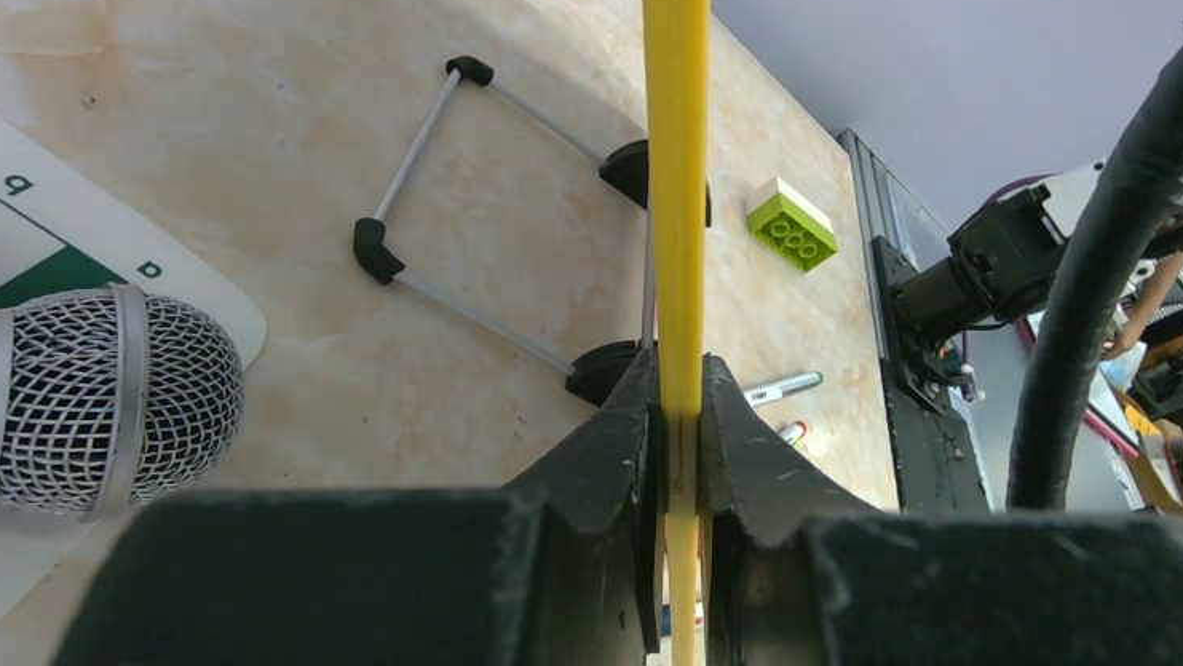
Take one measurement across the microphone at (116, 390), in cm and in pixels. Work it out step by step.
Actual span ≈ 4.5 cm
Endpoints: (116, 285), (116, 510)
Span in the image = 510 − 285 = 225 px
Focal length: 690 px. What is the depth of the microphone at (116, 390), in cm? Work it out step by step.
Distance = focal length × actual span ÷ span in the image = 690 × 4.5 ÷ 225 = 13.8 cm
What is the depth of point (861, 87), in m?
0.805
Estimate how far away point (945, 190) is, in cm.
88.9
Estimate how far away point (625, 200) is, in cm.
40.0
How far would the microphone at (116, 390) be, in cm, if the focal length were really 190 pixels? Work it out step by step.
Distance = focal length × actual span ÷ span in the image = 190 × 4.5 ÷ 225 = 3.8 cm
